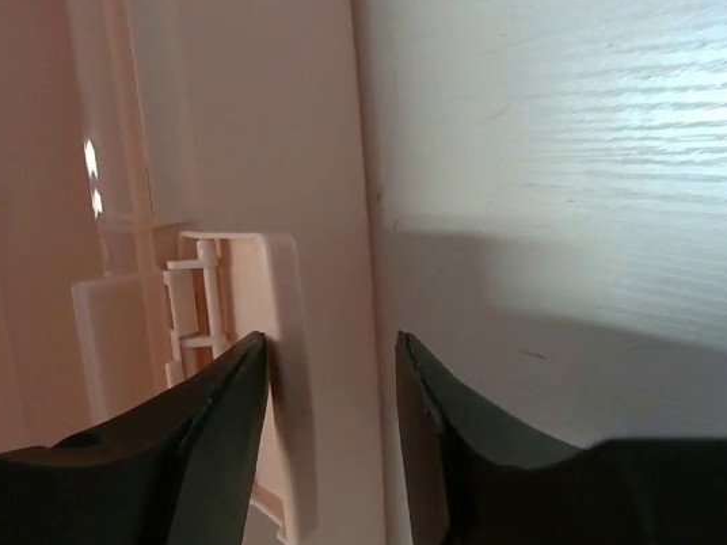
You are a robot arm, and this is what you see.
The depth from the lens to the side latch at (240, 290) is 15.5 cm.
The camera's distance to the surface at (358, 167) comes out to 23.3 cm.
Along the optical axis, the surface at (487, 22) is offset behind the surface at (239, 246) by 3.2 cm.
